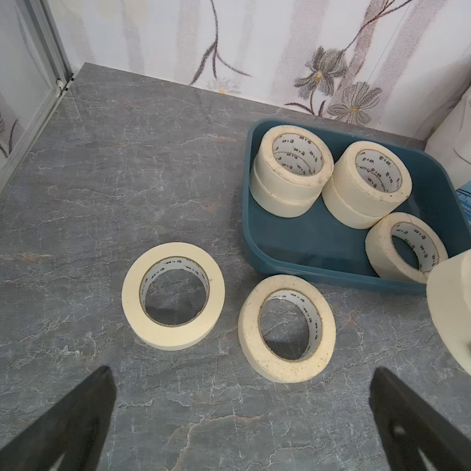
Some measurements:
Q: Determine the physical width of the roll at (176, 256). Measure in m. Answer in JSON.
A: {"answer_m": 0.115}
Q: Give the depth of the roll at (176, 256) relative to the camera. Measure in m. Answer in JSON.
A: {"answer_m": 0.325}
Q: Camera-to-tray range? Measure in m. Answer in JSON.
A: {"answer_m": 0.409}
Q: The tray at (307, 246) and the roll at (176, 256): distance? Measure in m. Answer in JSON.
A: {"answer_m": 0.202}
